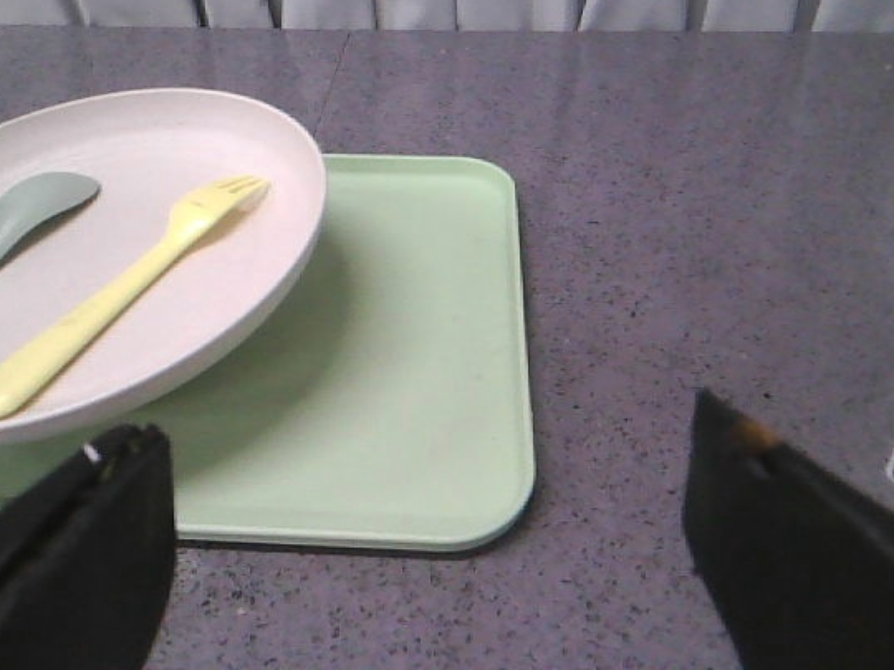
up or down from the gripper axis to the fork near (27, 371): down
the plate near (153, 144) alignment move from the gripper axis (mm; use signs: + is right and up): [-152, -36]
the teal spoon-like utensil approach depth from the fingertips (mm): 326
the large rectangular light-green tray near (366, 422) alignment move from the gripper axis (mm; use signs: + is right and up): [-21, -115]
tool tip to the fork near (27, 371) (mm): 284
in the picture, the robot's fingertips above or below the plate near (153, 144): below
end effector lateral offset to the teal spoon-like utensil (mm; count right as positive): -203
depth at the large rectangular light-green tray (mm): 341
